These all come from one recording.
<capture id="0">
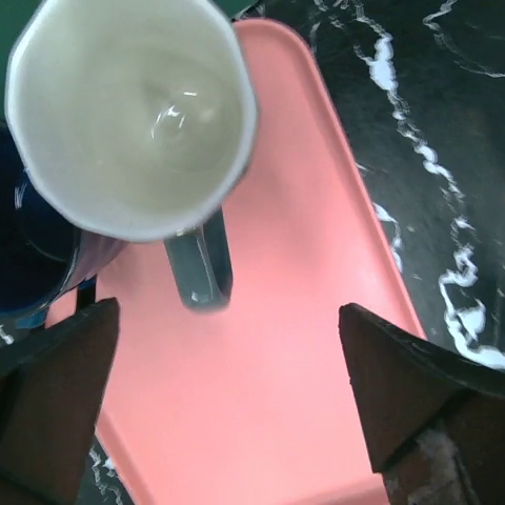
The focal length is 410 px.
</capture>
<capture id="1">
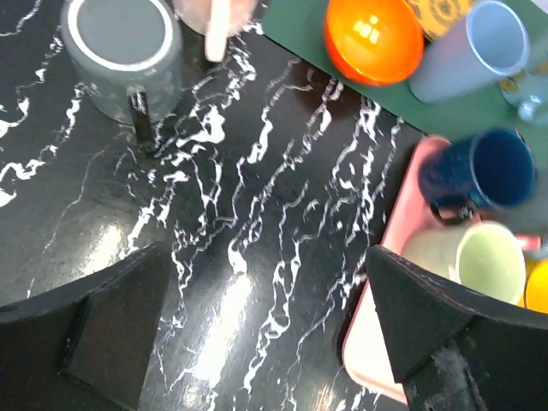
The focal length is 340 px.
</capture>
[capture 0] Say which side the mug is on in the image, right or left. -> left
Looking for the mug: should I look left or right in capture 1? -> right
